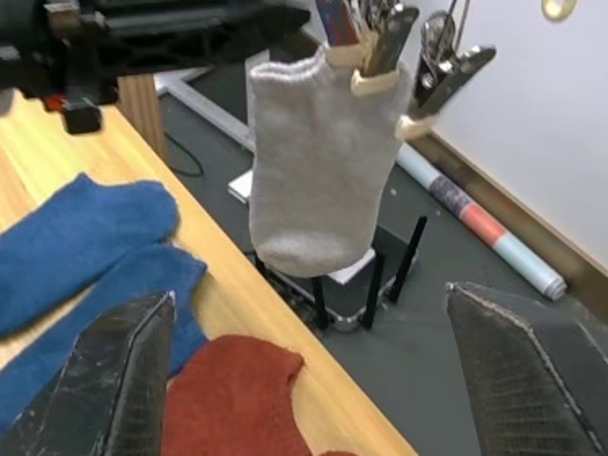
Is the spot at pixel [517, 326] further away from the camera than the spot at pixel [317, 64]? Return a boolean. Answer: false
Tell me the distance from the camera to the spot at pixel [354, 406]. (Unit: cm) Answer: 37.4 cm
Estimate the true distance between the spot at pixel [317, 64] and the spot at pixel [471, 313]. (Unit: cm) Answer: 21.8 cm
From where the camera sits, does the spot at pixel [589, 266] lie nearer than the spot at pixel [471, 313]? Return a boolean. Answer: false
